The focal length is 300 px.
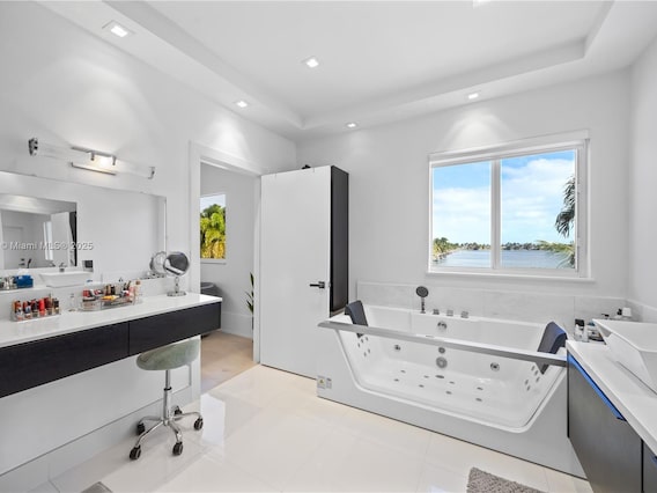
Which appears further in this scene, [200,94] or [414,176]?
[414,176]

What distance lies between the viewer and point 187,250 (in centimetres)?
254

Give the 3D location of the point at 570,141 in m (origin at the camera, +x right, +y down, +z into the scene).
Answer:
(2.06, -0.89, 2.66)

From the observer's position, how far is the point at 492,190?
9.97 ft

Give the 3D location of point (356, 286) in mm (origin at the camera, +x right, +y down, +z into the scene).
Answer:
(323, 466, 3534)

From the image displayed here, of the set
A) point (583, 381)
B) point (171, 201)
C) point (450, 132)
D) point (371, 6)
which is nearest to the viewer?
point (583, 381)

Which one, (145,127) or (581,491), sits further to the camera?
(145,127)

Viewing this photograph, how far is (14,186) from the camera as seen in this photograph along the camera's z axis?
1.60 meters

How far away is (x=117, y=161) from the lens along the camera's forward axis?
2.03 meters

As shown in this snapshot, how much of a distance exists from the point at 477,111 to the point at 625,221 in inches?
59.3

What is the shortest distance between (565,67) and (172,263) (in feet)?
11.1

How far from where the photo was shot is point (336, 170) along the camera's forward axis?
322 cm

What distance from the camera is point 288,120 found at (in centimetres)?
326

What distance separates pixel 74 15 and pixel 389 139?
9.03ft

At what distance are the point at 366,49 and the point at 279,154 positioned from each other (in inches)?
66.1

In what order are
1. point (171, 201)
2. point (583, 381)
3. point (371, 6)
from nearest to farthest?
point (583, 381) < point (371, 6) < point (171, 201)

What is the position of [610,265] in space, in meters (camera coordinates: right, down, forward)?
(2.26, 0.15, 2.53)

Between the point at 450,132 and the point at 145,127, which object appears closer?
the point at 145,127

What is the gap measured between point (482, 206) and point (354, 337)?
1.83m

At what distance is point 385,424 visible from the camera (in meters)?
2.32

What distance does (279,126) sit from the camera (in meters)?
3.41

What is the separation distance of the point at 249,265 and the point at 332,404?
243cm

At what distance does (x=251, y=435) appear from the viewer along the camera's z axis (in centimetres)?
212
